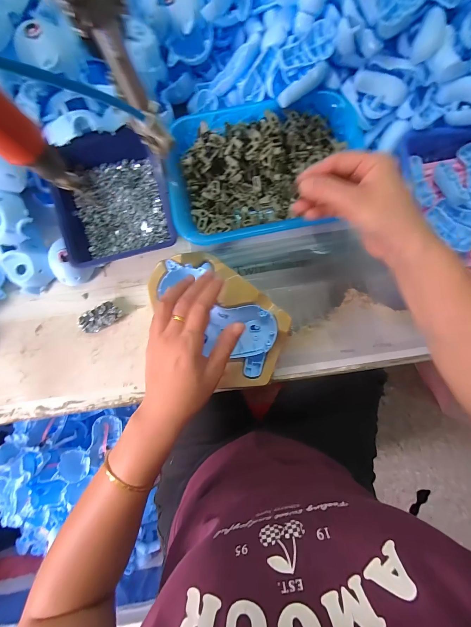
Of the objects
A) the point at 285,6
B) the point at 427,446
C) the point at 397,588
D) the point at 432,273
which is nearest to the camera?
the point at 397,588

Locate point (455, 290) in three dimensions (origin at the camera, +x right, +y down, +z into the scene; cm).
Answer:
(19.4, -2.0, 23.0)

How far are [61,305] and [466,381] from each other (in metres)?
0.506

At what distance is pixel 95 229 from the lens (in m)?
0.373

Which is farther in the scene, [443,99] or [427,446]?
[427,446]

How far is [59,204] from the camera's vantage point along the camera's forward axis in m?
0.340

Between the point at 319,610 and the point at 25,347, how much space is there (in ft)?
1.425

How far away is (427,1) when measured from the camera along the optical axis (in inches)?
11.65

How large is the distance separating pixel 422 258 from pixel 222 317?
0.218 m

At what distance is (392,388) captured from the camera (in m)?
1.035

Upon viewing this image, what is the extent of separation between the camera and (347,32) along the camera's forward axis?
0.989 feet

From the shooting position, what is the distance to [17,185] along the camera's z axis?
0.341 metres

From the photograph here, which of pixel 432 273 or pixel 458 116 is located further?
pixel 458 116

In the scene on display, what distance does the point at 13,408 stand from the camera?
36.6 centimetres

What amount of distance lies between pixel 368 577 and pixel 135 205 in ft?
1.463

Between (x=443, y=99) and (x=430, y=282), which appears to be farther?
(x=443, y=99)

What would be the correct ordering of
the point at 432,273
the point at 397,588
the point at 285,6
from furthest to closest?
the point at 285,6
the point at 432,273
the point at 397,588

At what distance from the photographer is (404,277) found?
25.8 centimetres

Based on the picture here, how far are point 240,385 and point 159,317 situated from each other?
0.442ft

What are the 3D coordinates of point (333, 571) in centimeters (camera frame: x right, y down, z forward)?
(6.6, 17.3, 17.5)

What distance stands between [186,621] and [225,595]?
0.087ft

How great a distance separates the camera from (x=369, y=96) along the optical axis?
336 mm

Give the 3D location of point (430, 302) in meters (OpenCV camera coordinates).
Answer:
(0.183, -0.010, 0.246)
